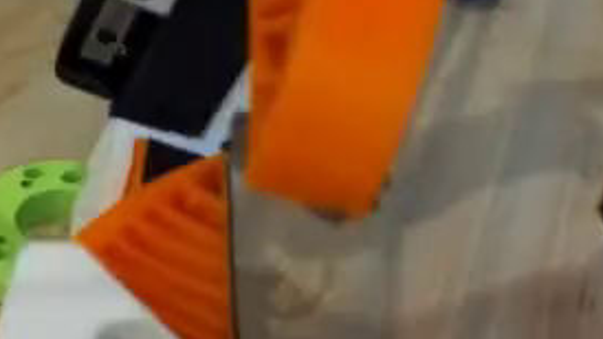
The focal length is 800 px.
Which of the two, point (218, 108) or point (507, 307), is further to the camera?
point (507, 307)

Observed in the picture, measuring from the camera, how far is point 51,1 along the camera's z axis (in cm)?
57.0

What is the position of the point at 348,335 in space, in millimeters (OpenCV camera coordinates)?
(21, 75, 366)

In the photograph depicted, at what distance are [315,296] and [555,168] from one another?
0.609 ft

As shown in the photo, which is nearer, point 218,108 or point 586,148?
point 218,108

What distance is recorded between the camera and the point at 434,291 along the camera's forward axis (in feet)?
1.292

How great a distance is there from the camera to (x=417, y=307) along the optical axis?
1.262 feet

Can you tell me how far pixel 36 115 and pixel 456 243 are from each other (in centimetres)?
24.9

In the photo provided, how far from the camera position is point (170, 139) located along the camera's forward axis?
0.698ft

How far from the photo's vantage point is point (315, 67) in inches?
4.16

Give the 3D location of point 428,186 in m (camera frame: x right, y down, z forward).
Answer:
(0.070, 0.009, 0.457)

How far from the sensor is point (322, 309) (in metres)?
0.375

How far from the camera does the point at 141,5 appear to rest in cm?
19.1

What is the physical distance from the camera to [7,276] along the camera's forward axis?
339mm

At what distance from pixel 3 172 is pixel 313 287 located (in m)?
0.163

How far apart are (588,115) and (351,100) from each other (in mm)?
464

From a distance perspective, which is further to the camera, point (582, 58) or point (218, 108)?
point (582, 58)
